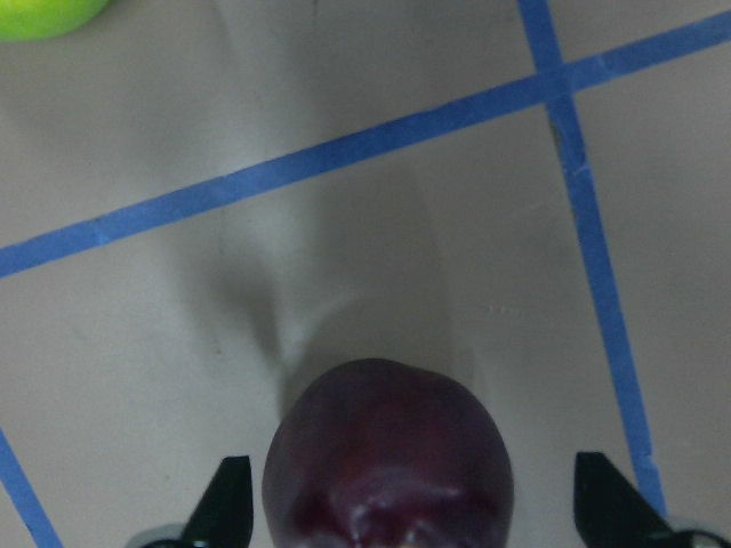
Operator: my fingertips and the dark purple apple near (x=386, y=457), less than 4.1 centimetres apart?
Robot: yes
